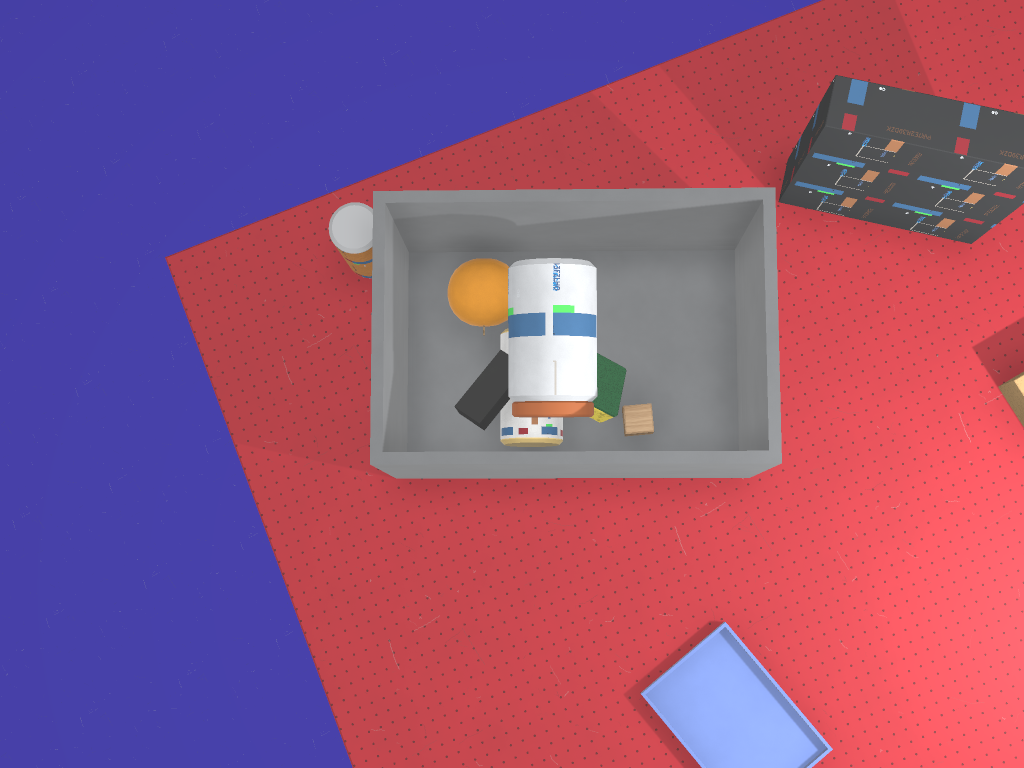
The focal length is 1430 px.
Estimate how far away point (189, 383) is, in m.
2.484
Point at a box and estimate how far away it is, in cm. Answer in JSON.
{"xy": [908, 161], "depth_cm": 133.4}
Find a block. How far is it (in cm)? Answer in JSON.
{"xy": [486, 393], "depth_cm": 146.2}
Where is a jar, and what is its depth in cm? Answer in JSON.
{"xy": [552, 337], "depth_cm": 135.3}
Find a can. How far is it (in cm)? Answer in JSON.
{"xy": [354, 236], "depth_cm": 143.7}
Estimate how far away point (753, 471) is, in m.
1.425
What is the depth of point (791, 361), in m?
1.542
